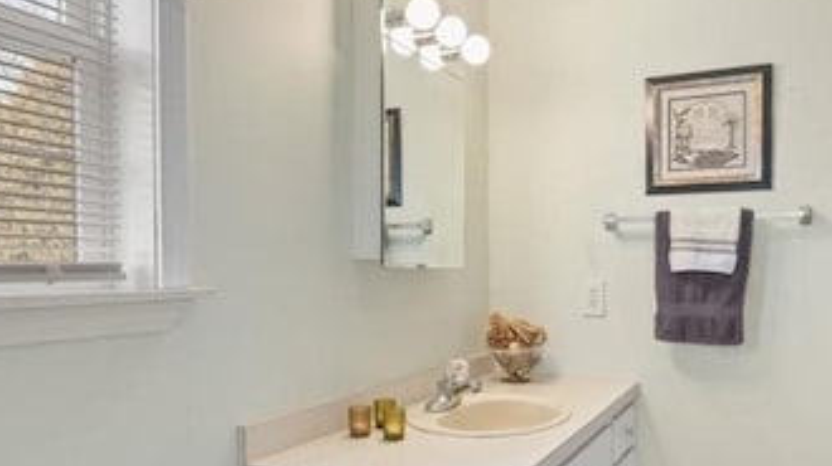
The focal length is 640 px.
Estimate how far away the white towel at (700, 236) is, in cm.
201.6
